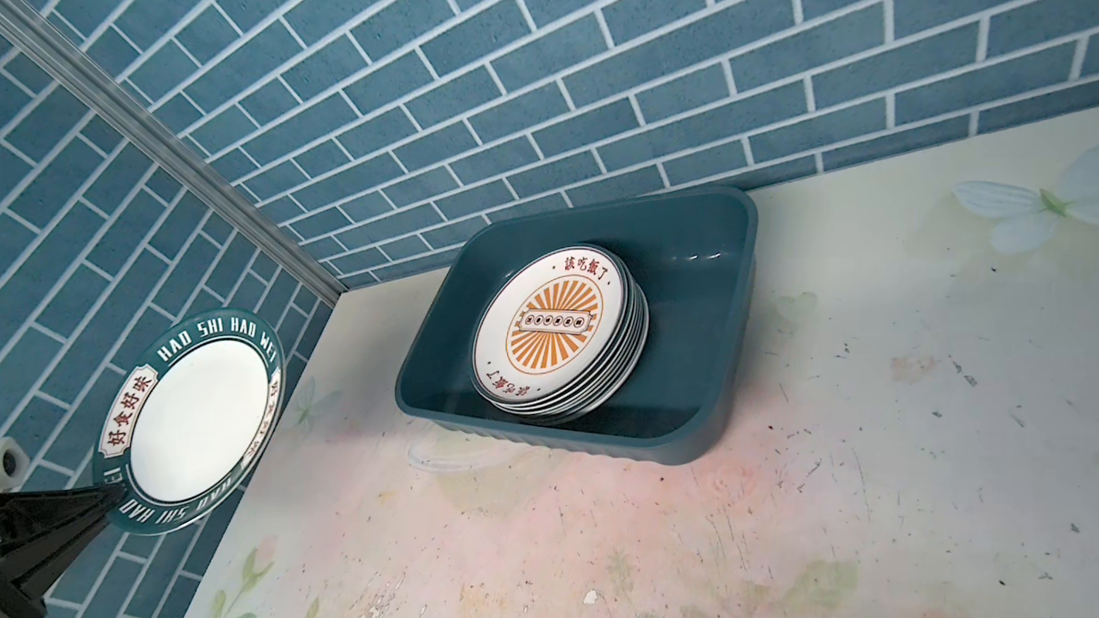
Would cropping away the left half of this picture keep the green-rimmed plate at [197, 403] in view?

no

Trimming one side off the image so that the green-rimmed plate at [197, 403] is cut out, which side goes, the right or left?

left

